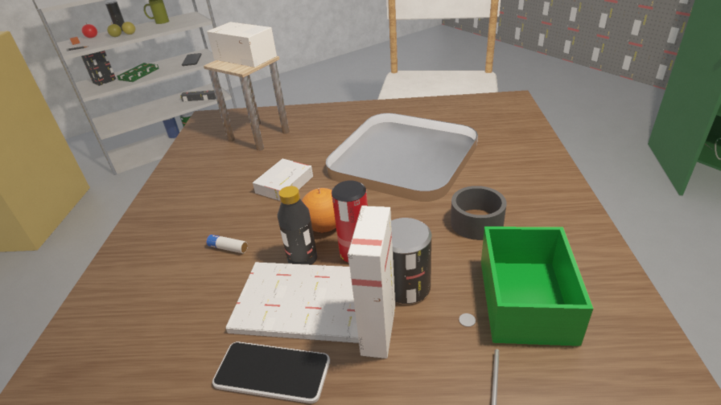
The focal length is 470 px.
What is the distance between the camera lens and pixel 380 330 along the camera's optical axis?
0.588 m

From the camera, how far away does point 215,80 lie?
1.050 meters

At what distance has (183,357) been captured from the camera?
0.647 metres

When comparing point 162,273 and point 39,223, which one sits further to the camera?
point 39,223

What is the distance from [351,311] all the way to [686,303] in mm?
1312

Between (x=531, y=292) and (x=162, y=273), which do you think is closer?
(x=531, y=292)

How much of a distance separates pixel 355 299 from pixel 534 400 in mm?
245

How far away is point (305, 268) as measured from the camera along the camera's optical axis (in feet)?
2.465

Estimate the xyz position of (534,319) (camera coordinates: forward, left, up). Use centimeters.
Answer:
(59.2, -21.9, -14.7)

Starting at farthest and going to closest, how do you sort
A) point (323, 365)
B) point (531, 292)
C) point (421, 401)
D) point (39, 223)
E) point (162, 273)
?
1. point (39, 223)
2. point (162, 273)
3. point (531, 292)
4. point (323, 365)
5. point (421, 401)

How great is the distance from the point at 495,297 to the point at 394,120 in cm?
63.6

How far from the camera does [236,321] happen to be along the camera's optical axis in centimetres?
67.5

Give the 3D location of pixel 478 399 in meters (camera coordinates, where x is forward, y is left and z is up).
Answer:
(0.566, -0.142, -0.237)

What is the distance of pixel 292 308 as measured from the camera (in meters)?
0.686

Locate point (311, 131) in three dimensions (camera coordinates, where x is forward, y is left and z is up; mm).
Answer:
(1151, 121, 174)

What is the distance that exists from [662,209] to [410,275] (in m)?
1.623

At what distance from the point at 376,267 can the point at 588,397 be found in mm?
300

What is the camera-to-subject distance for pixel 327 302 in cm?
69.1

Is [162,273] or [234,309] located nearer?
[234,309]

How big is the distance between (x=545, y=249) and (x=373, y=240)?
1.064ft

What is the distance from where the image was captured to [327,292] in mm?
708

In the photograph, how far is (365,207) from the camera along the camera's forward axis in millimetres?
581

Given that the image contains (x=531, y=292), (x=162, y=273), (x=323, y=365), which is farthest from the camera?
(x=162, y=273)
